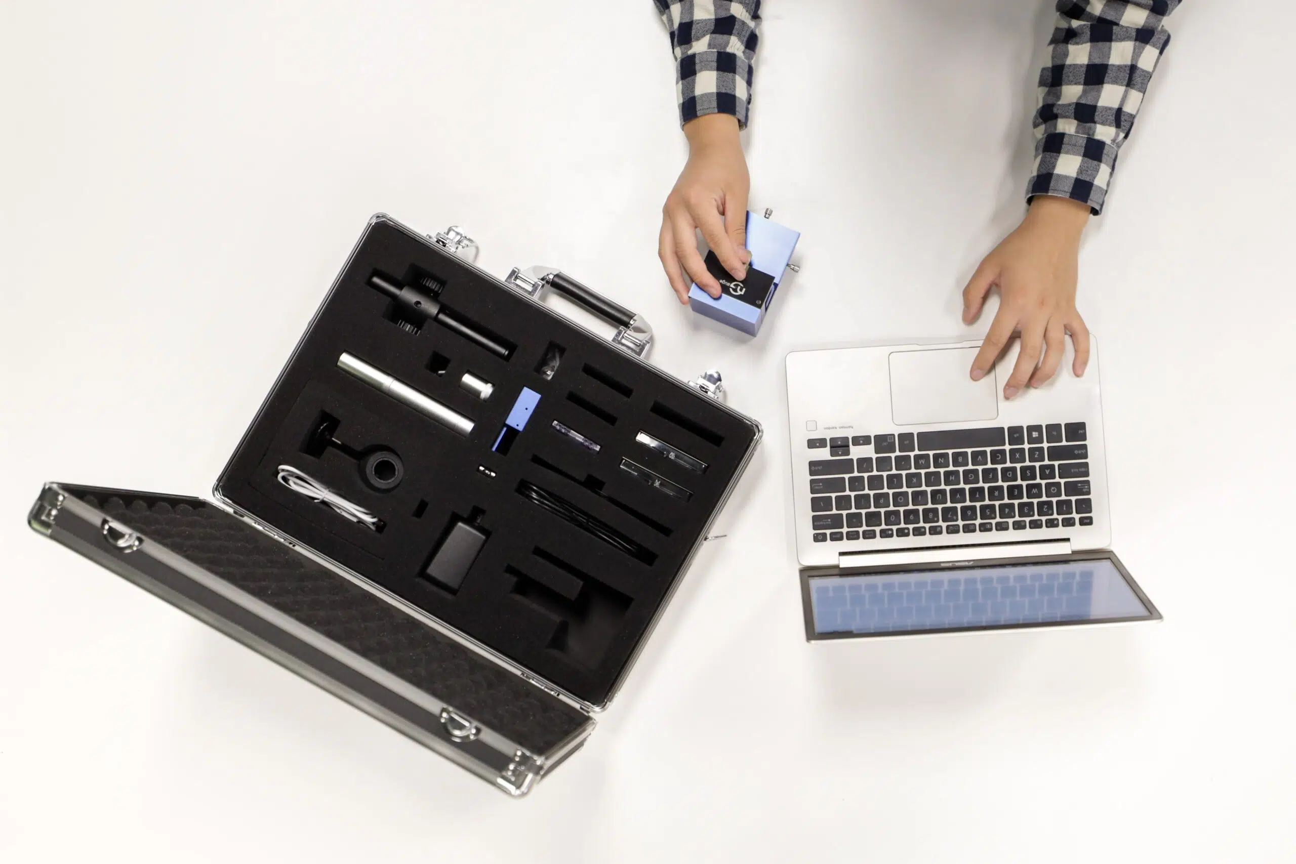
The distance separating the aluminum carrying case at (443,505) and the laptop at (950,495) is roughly 47.4cm.
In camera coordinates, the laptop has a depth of 107.0cm.
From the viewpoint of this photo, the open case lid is 88.0cm away.
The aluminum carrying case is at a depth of 104.4cm.
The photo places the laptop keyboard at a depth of 107.1cm.
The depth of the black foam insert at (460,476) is 104.6cm.
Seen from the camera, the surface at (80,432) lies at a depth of 114.7cm.
